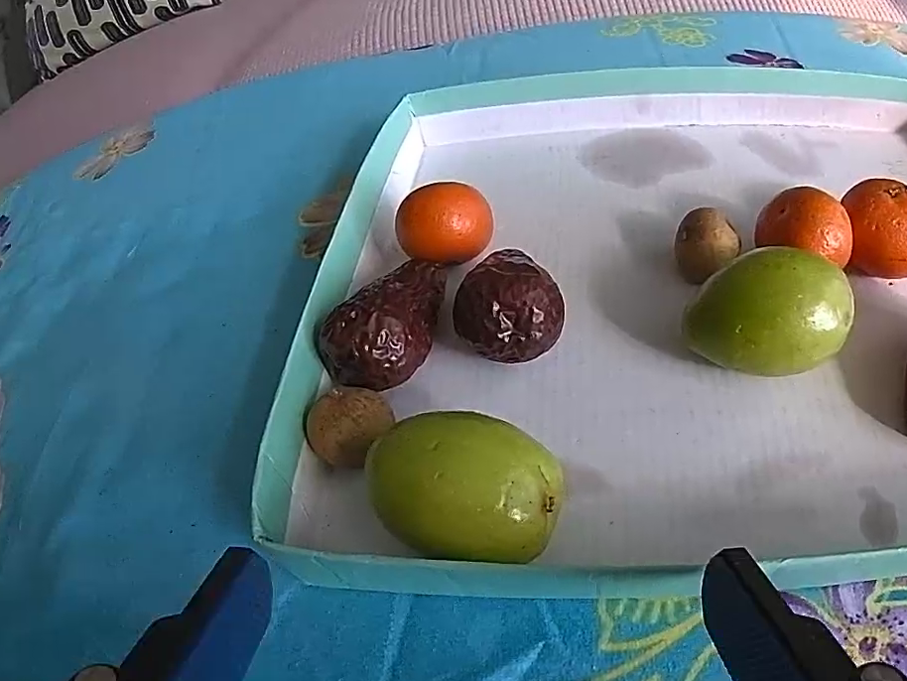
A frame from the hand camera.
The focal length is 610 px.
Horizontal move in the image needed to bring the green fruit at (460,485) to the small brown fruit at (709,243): right.
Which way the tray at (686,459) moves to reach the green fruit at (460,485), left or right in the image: left.
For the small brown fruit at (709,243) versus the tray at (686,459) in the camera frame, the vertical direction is up.
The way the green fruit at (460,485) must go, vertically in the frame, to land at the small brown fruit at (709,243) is up.
